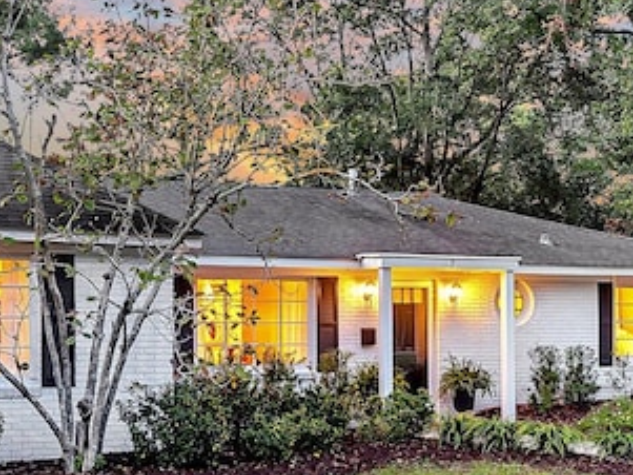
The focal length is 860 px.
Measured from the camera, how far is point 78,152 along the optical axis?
8.97 metres

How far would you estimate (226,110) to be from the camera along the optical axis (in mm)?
9118

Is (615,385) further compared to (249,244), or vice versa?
(615,385)

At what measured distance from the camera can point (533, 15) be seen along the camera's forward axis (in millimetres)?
22441

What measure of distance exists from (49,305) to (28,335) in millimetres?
1052

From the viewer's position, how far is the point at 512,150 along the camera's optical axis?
2607 cm

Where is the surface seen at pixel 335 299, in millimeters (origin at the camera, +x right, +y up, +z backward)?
(280, -982, -13493)

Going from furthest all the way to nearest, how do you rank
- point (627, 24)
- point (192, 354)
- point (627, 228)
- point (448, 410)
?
point (627, 228) > point (627, 24) > point (448, 410) > point (192, 354)

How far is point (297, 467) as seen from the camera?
30.1 ft

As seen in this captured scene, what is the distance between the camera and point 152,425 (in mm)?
8898

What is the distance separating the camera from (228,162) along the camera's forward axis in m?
9.15

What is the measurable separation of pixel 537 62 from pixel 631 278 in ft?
32.7

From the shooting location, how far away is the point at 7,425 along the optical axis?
30.8 ft

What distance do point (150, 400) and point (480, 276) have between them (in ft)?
23.9

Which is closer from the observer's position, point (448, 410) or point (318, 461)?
point (318, 461)

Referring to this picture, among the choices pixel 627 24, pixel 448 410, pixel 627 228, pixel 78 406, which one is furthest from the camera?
pixel 627 228

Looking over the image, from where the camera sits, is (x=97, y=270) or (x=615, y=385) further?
(x=615, y=385)

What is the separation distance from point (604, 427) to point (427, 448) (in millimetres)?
2201

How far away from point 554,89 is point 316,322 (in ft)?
49.0

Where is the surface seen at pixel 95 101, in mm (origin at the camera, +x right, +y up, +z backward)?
(-2306, 1409, -8897)

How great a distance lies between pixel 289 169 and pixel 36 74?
2.77 metres

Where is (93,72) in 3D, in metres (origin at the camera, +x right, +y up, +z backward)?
(-2.29, 1.69, -8.78)

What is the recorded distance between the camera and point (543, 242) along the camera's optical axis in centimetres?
1558
